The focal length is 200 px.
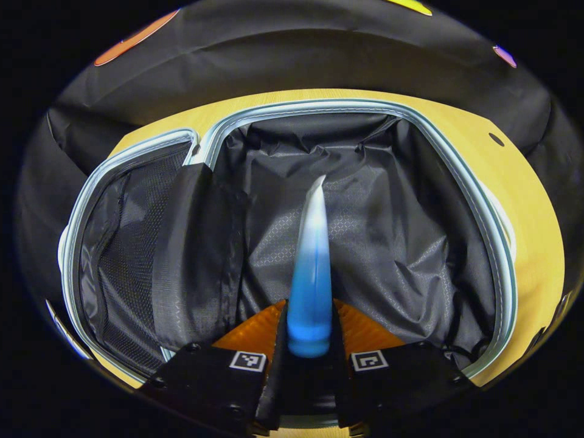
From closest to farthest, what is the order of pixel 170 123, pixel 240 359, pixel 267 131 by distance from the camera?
1. pixel 240 359
2. pixel 267 131
3. pixel 170 123

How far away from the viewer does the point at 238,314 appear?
15.4 cm

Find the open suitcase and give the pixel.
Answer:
(472,194)

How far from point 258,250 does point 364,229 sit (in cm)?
11.0

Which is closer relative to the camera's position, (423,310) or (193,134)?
(423,310)

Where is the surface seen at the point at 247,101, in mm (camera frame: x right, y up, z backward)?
(-103, 282, -338)

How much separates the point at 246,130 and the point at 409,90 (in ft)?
1.347

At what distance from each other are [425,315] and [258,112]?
1.001 ft

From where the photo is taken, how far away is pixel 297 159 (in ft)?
0.755

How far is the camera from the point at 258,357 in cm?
6.4

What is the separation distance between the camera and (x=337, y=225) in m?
0.195

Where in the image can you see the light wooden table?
(527,201)

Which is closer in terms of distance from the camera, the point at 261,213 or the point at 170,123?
the point at 261,213

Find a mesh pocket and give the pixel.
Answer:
(125,243)

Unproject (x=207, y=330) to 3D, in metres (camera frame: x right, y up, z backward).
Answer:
(-0.065, -0.091, -0.111)

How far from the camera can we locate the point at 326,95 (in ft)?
1.072

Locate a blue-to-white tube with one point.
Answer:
(312, 274)

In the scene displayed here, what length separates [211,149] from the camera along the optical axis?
0.168 meters

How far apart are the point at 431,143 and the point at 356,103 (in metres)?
0.098

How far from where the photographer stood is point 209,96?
1.066 ft

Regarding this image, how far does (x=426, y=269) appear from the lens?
0.518 ft
